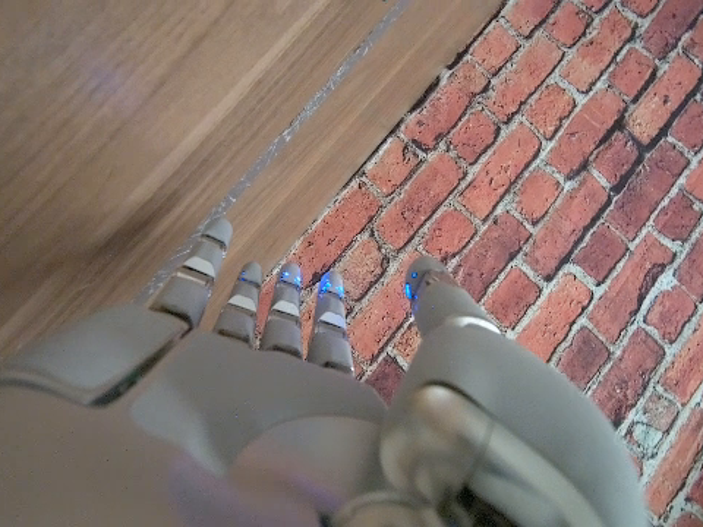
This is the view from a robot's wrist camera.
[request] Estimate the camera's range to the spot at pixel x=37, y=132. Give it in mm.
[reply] 105 millimeters
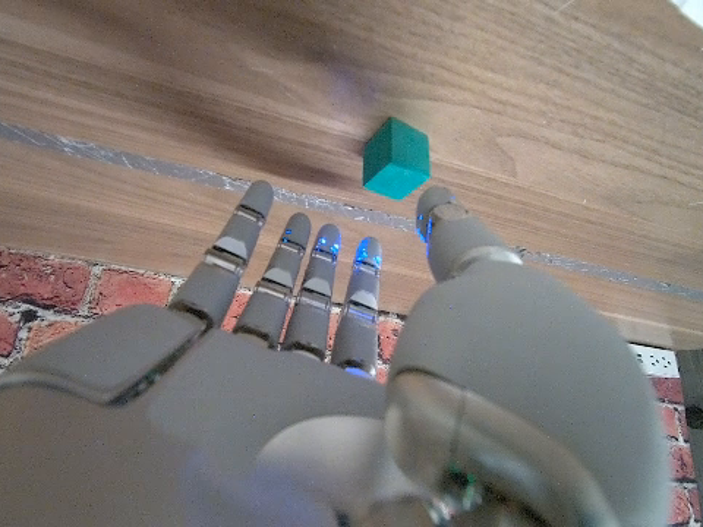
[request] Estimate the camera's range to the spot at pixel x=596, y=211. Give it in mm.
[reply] 233 millimeters
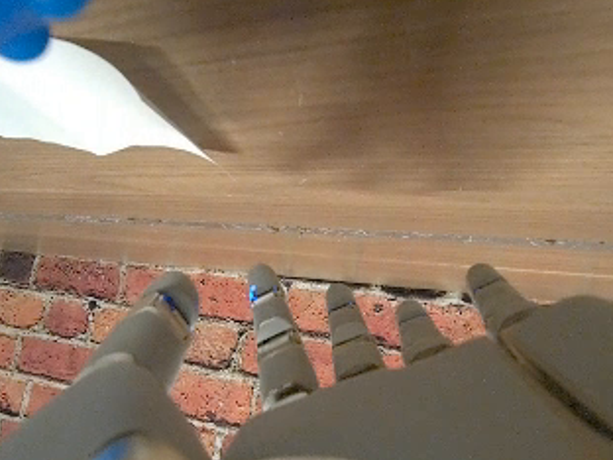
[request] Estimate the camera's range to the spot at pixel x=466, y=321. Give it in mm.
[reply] 545 millimeters
